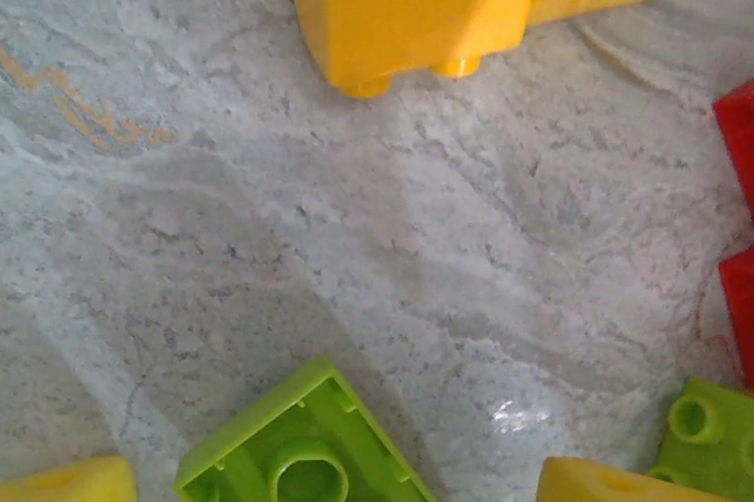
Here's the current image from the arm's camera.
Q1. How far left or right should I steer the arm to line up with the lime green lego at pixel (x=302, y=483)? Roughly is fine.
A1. 6 mm to the left.

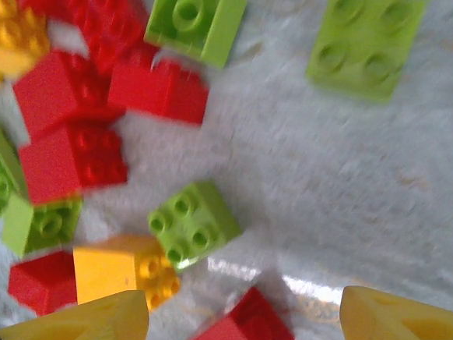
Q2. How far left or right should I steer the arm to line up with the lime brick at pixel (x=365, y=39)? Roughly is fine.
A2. 42 mm to the right.

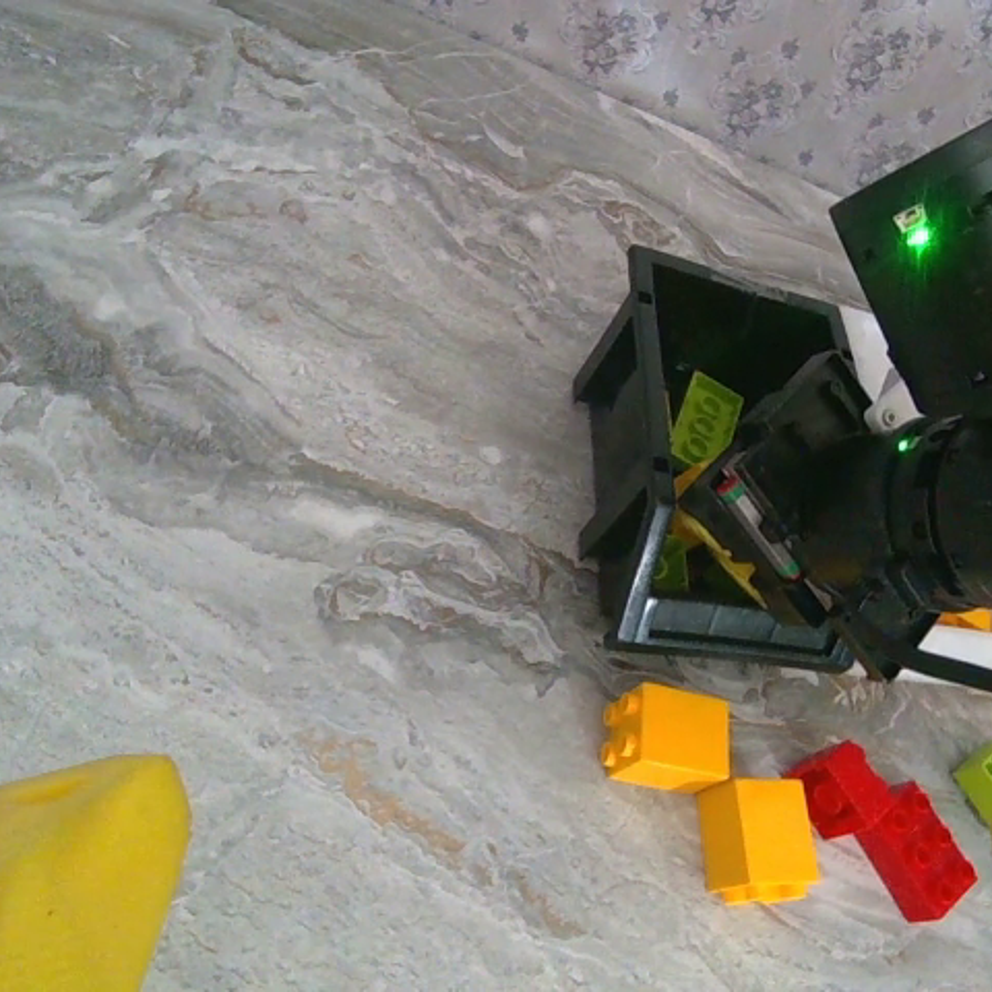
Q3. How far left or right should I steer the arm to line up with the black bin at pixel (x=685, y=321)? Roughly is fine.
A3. 49 mm to the right.

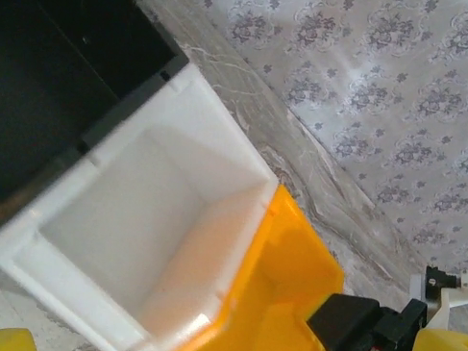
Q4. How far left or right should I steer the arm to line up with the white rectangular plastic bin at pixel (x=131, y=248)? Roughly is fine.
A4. 71 mm to the left.

